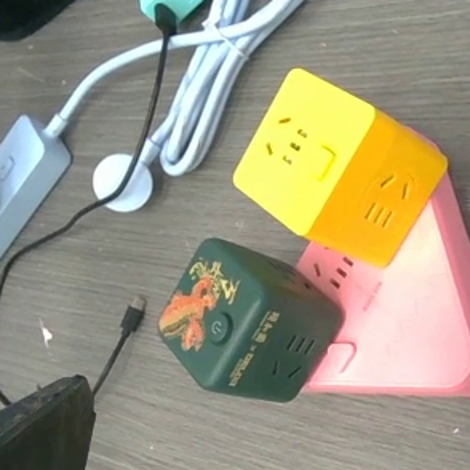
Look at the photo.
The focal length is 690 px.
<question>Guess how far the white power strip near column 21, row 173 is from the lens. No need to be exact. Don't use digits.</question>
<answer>Forty-nine centimetres</answer>
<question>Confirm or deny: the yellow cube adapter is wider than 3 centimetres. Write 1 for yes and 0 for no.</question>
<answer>1</answer>
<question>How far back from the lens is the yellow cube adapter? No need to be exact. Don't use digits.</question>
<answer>Twenty-seven centimetres</answer>
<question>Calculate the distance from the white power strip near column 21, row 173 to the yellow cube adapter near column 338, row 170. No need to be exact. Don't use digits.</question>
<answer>Thirty-one centimetres</answer>
